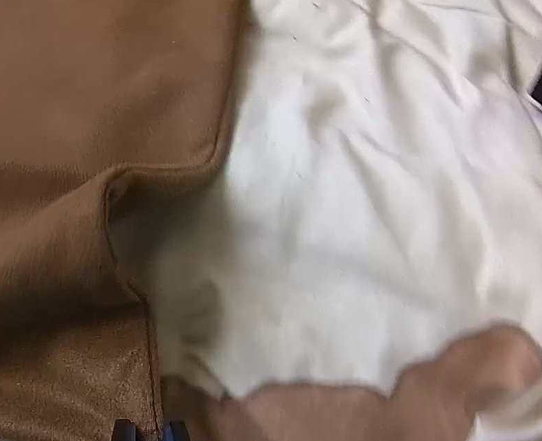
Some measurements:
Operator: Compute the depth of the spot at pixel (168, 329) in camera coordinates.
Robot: Around 18.9 cm
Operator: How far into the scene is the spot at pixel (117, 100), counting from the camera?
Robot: Around 23.3 cm
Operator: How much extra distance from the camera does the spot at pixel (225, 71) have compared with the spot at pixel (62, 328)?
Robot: Around 6.8 cm
